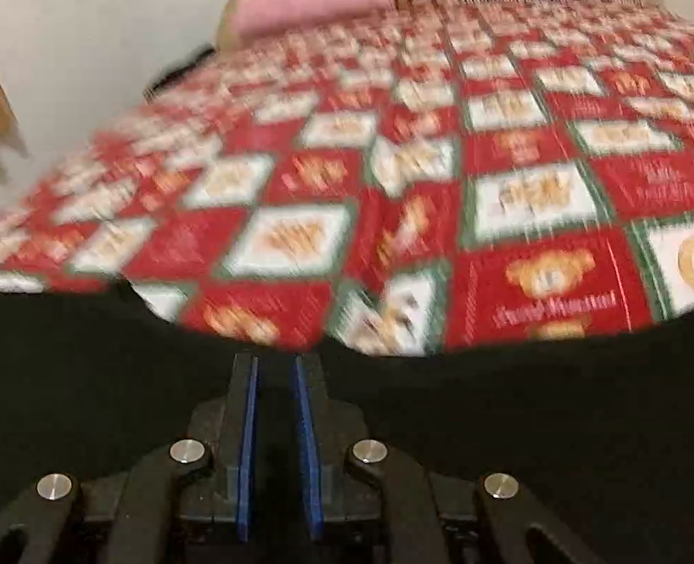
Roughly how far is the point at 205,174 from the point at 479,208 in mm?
293

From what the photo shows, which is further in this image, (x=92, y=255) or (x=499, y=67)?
(x=499, y=67)

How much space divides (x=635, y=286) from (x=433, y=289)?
0.100 meters

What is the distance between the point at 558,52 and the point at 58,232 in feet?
2.399

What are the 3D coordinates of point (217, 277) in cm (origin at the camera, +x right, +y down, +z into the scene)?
(-8.6, -0.3, 28.2)

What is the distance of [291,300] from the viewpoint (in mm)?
249

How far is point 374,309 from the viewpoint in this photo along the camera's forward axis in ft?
0.750

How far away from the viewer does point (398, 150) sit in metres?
0.372

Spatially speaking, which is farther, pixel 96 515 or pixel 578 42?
pixel 578 42

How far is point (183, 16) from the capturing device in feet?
5.595

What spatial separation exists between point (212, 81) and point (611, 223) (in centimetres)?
98.0

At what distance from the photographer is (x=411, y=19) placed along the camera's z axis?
1020 mm

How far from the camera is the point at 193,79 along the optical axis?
1.056 m

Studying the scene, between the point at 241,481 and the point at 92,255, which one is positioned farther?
the point at 92,255

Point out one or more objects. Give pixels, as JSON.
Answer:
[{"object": "pants", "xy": [548, 437]}]

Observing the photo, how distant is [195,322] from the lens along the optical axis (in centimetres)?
24.8

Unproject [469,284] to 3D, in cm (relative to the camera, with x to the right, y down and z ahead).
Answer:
(6.0, 0.2, 20.5)

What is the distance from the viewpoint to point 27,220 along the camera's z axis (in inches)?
19.43
